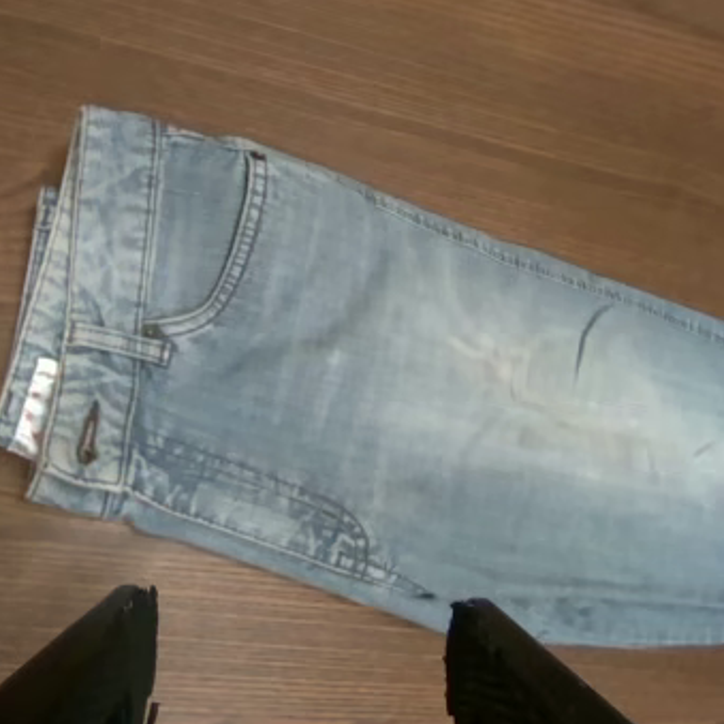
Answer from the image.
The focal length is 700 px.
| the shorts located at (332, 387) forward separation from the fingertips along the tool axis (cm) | 26.9 |
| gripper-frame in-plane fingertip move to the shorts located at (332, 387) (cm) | 1.3 to the right / 10.0 down |
